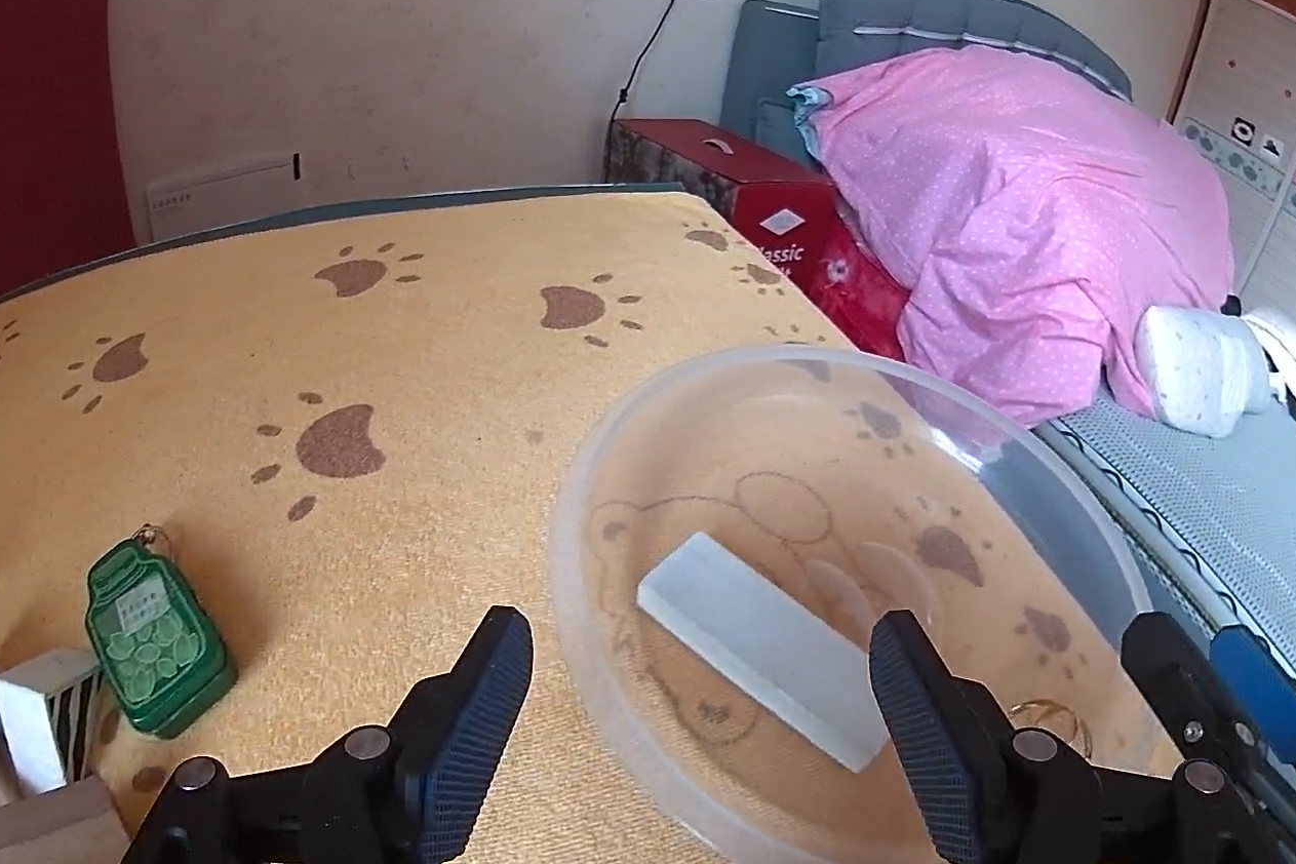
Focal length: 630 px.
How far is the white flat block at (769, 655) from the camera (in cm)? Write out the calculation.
True span: about 3.3 cm
Endpoints: (742, 691), (805, 608)
Span in pixels = sqrt((805 - 742)^2 + (691 - 608)^2) = 104 px
Depth = focal length * true span / span in pixels = 630 * 3.3 / 104 = 20.0 cm
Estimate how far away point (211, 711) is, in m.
0.139
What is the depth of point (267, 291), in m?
0.287
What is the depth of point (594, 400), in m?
0.274
